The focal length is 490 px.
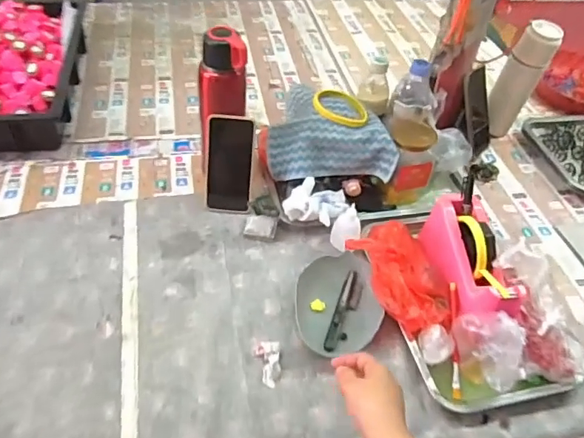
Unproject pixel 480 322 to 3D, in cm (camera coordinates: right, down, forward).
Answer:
(23.4, 12.8, 62.4)

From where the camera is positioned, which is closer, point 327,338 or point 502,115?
point 327,338

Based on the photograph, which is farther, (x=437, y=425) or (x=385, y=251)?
(x=385, y=251)

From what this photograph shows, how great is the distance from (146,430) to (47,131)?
0.554 metres

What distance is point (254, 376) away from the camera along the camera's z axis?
622 mm

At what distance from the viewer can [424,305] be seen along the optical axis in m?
0.673

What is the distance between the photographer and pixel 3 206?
775 millimetres

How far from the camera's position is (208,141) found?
77.0cm

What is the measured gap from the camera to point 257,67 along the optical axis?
1.097m

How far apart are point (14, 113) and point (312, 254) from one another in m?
0.565

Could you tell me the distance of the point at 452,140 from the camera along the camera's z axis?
849 millimetres

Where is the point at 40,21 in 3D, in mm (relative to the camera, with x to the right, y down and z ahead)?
(-528, -414, 977)

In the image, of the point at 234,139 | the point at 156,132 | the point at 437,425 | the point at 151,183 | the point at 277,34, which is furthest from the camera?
the point at 277,34

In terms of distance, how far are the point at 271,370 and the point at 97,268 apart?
0.981 ft

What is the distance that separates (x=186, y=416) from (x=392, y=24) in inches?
42.31

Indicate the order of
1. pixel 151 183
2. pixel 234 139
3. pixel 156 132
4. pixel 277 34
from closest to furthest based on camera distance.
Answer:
pixel 234 139 < pixel 151 183 < pixel 156 132 < pixel 277 34

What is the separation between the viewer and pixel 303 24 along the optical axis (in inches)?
49.10

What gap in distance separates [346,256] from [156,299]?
28.5 centimetres

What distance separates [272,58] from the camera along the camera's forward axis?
44.47 inches

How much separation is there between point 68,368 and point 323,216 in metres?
0.416

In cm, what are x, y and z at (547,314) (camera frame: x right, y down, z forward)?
(32.1, 11.9, 63.6)

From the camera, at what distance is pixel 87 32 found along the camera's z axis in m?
1.113
